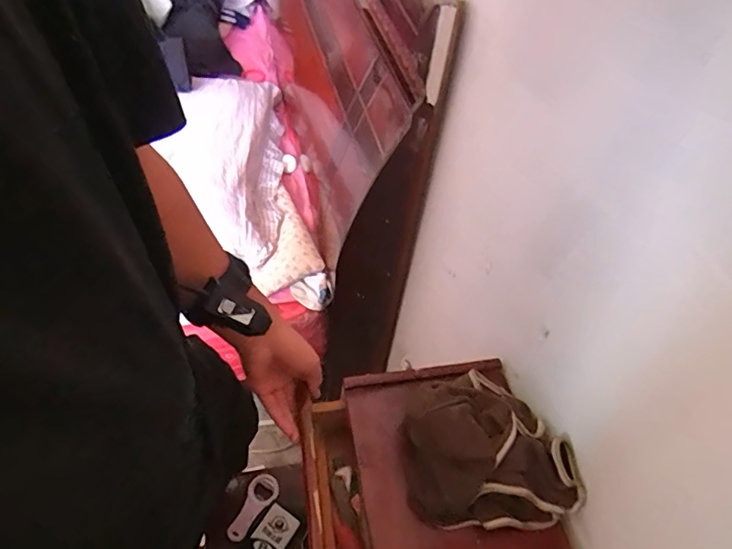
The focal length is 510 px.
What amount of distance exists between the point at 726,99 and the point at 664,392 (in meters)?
0.22

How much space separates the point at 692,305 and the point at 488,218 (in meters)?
0.29

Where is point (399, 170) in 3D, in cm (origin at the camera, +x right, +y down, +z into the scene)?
(5.0, -15.6, 77.3)

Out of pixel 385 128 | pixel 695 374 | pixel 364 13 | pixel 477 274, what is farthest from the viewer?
pixel 364 13

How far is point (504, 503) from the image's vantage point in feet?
1.70

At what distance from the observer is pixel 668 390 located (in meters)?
0.40

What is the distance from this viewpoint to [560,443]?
20.52 inches

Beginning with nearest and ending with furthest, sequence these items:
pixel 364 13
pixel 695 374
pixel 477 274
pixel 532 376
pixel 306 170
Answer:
pixel 695 374 < pixel 532 376 < pixel 477 274 < pixel 364 13 < pixel 306 170

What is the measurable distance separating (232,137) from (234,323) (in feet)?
2.70

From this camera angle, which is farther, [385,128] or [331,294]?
[331,294]

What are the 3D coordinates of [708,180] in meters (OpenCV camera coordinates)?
(0.236, -0.065, 0.355)

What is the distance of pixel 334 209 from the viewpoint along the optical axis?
1081 millimetres

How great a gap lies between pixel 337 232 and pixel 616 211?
67.6 centimetres

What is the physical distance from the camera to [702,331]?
1.208 ft

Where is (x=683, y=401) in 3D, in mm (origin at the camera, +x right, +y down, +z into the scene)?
(240, 96, 388)

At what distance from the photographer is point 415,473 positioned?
1.725 ft

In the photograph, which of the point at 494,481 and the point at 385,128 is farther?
the point at 385,128

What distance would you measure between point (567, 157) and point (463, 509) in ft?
1.16

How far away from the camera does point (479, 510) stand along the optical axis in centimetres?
51.1

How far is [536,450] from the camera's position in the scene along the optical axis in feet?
1.71

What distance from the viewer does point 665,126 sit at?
36.9 centimetres

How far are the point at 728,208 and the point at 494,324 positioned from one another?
338 mm

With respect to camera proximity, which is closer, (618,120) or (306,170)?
(618,120)
